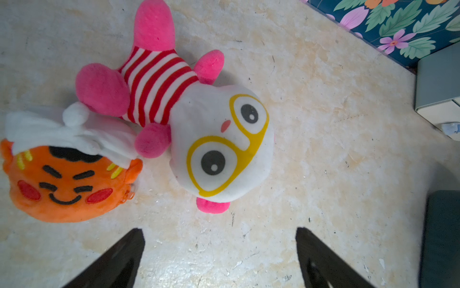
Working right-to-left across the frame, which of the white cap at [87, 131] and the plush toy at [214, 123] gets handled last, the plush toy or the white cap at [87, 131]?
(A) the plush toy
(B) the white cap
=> B
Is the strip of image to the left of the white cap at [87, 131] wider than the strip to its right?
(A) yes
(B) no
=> B
